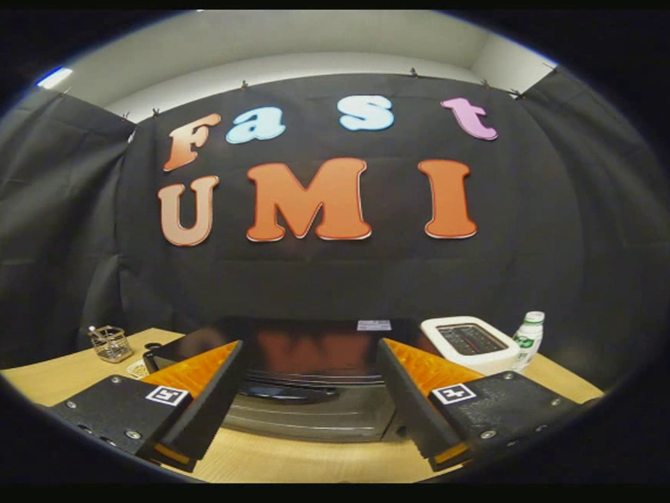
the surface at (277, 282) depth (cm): 75.9
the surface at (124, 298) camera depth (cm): 83.7
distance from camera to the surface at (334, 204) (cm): 72.8
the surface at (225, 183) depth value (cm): 75.9
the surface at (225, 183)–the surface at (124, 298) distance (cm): 77.6
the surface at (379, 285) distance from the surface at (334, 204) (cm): 30.2
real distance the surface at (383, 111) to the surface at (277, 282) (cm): 71.9
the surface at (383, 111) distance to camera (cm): 69.8
